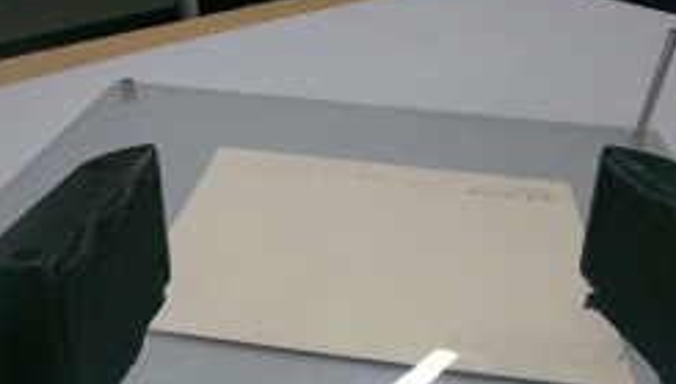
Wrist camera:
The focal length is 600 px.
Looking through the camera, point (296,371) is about twenty centimetres away.
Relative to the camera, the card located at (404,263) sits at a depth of twenty-five centimetres.
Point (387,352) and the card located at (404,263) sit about five centimetres from each other.
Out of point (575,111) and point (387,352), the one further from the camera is point (575,111).
